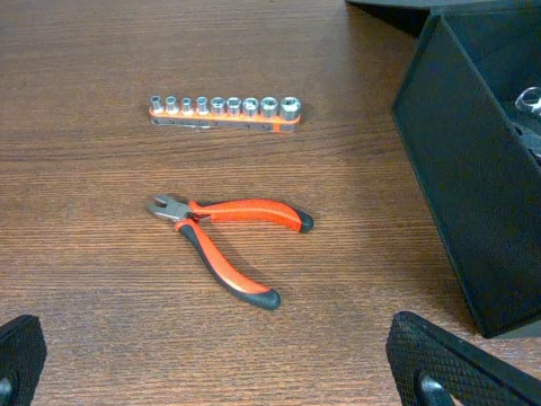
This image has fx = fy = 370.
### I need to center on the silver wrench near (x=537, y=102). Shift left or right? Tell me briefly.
Going by the photo, right.

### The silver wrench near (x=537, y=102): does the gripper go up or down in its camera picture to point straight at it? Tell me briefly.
Should be up.

